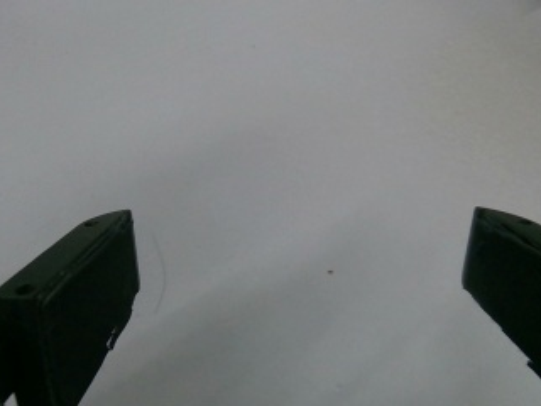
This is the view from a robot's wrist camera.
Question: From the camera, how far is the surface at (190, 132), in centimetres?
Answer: About 18.1 cm from the camera.

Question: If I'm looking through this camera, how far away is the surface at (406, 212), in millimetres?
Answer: That's 162 mm.

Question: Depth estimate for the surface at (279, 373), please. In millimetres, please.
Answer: That's 124 mm.

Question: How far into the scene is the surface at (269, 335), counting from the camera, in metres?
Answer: 0.130 m.

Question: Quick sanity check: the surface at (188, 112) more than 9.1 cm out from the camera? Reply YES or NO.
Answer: YES.

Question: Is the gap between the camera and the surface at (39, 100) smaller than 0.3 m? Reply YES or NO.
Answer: YES.

